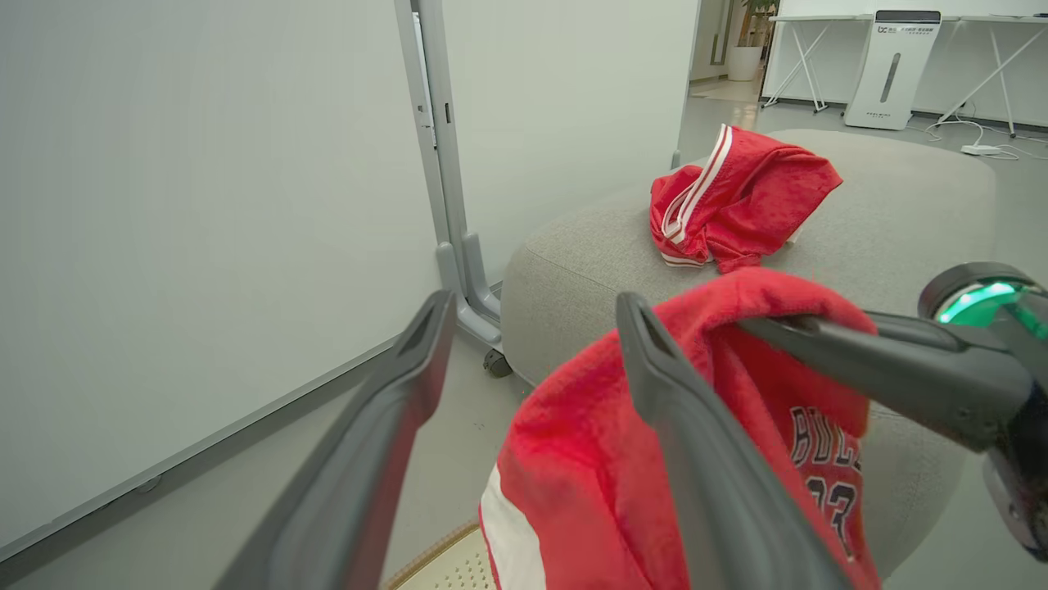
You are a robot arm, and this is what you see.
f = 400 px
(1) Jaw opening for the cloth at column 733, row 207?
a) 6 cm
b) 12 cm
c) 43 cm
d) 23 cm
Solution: b
